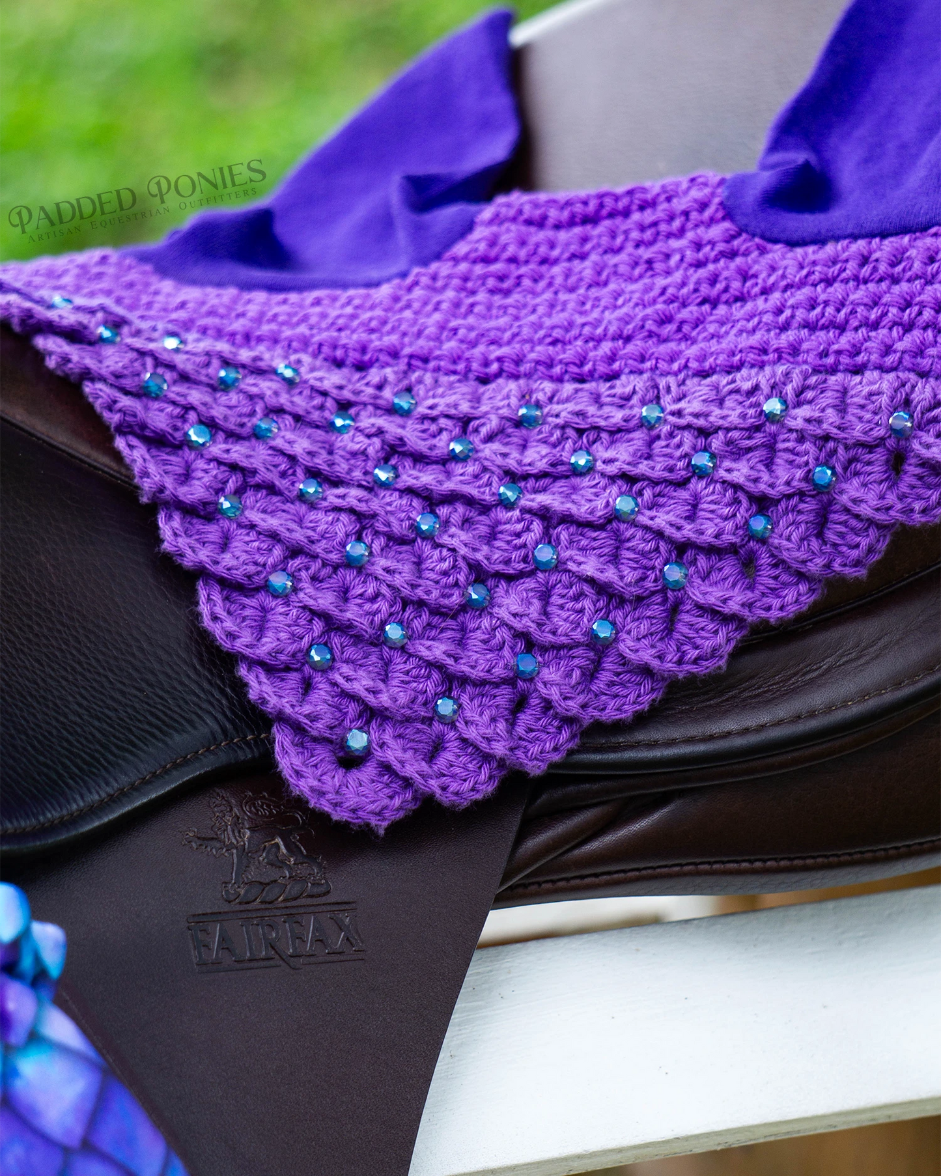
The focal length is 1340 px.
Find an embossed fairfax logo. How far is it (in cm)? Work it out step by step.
Pixel: (268, 893)
Opposite edges: (230, 794), (297, 968)
Apparent span = √((297 - 230)² + (968 - 794)²) = 186 px
Actual span ≈ 4.8 cm
Distance from the camera = focal length · actual span / apparent span = 1340 · 4.8 / 186 = 34.6 cm
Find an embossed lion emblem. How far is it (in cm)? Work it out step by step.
Pixel: (262, 849)
Opposite edges: (210, 806), (323, 894)
Apparent span = √((323 - 210)² + (894 - 806)²) = 143 px
Actual span ≈ 3.7 cm
Distance from the camera = focal length · actual span / apparent span = 1340 · 3.7 / 143 = 34.7 cm
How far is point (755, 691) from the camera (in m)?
0.356
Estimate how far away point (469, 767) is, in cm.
33.3
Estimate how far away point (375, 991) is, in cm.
33.8
